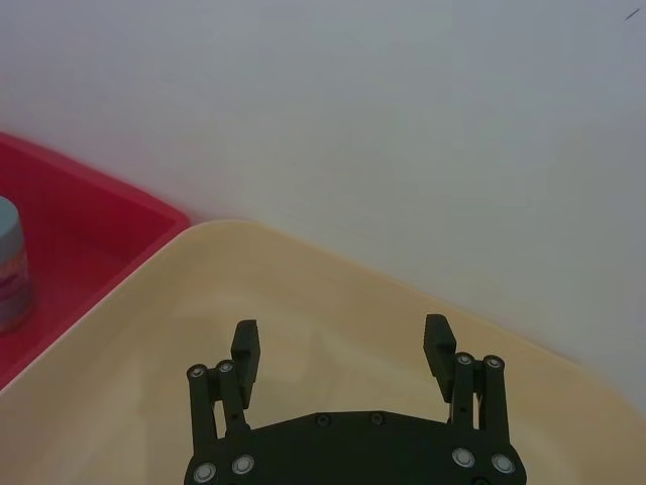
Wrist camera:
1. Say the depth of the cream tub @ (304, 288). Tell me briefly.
Estimated at 29.8 cm.
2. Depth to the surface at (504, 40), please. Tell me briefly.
20.2 cm or so.
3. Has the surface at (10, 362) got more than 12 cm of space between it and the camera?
yep
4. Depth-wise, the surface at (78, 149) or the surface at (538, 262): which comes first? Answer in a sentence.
The surface at (538, 262) sits closer.
